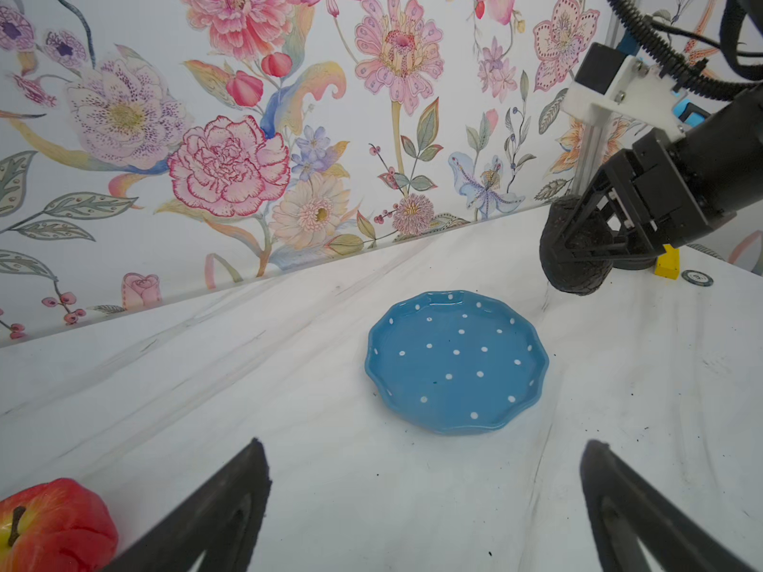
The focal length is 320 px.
fingers to the red apple located at column 46, row 529 forward along the gripper's axis: 43 mm
L/R offset from the jaws to the red apple located at column 46, row 529: Left: 222 mm
